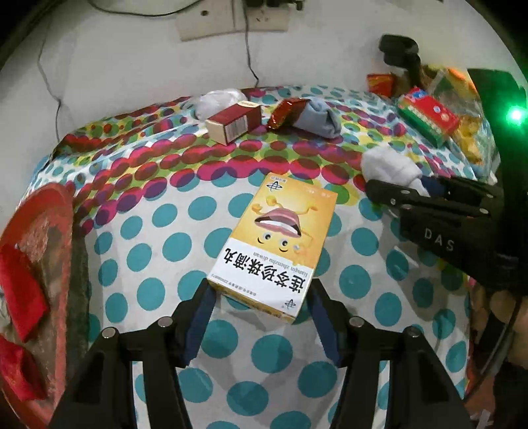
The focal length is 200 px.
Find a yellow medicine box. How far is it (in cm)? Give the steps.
Pixel: (272, 246)
Edges: (236, 227), (318, 260)
Apparent size = sqrt((318 - 236)^2 + (260 - 227)^2) = 88 px
True size: about 5.0 cm
Depth = focal length * true size / apparent size = 200 * 5.0 / 88 = 11.4 cm
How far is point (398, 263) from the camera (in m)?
0.128
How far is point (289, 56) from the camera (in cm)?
25.2
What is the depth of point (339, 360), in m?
0.060
